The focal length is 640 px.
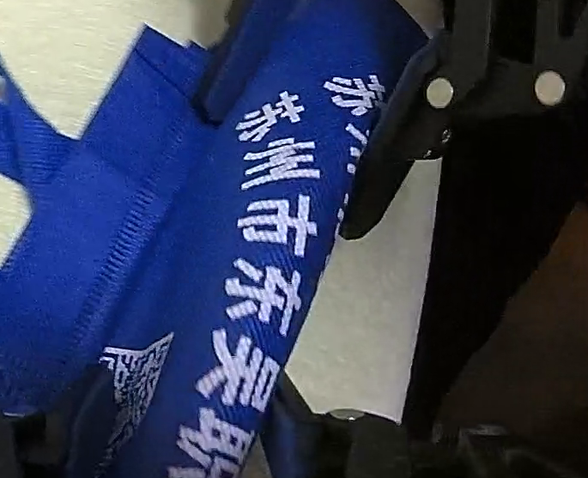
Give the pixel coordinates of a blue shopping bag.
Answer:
(233, 227)

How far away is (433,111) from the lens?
0.438 feet

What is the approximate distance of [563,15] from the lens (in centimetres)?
11.6

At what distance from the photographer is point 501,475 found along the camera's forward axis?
0.085 m

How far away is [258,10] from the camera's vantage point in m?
0.169

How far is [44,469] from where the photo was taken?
0.094 m

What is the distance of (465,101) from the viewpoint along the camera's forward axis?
0.416ft

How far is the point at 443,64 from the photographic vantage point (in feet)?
0.427

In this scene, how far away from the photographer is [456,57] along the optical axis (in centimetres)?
12.7
